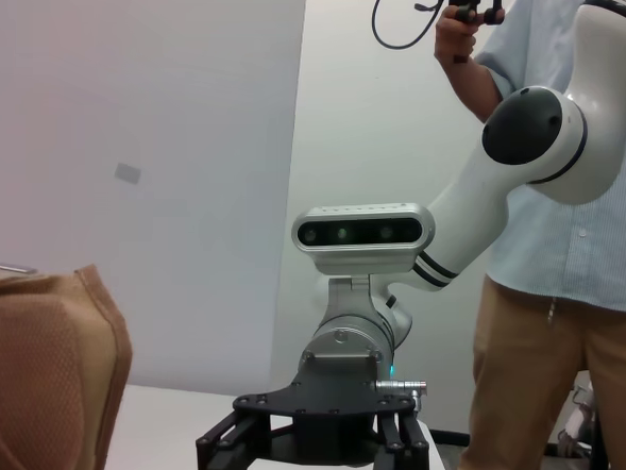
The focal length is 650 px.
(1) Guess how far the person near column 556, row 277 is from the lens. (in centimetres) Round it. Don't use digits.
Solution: Ninety-three centimetres
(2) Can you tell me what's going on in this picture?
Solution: A white robot arm with a camera and a dark gripper faces the viewer in front of a pale wall, with a person standing behind it and a brown fabric object at the left edge.
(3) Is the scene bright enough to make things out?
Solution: Yes, it's evenly lit.
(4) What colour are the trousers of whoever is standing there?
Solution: The trousers are tan-brown.
